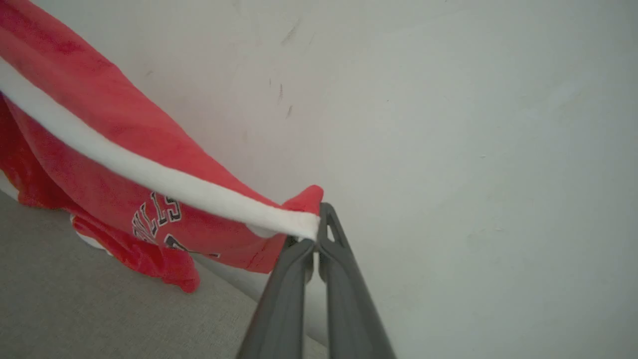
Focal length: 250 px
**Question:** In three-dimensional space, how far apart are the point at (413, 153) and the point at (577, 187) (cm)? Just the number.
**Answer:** 15.6

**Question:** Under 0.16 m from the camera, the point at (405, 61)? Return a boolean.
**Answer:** False

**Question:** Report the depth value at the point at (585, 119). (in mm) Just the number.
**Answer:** 206

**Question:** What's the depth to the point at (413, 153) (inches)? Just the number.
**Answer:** 10.4

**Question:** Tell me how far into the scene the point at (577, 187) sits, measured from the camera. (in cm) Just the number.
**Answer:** 22.7

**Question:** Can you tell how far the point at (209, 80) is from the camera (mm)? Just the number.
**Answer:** 308

